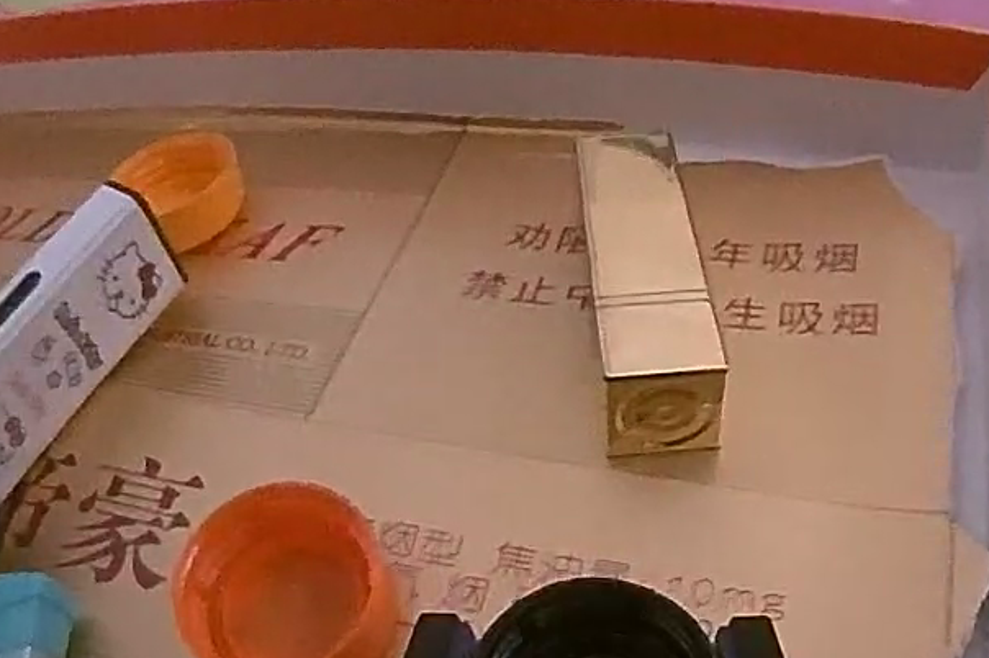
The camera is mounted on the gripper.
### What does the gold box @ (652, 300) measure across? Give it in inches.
0.7 inches

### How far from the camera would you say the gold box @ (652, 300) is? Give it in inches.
5.9 inches

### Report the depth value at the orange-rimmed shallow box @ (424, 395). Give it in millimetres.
163 millimetres

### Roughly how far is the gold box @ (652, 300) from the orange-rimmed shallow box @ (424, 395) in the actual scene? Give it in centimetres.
4.1 centimetres

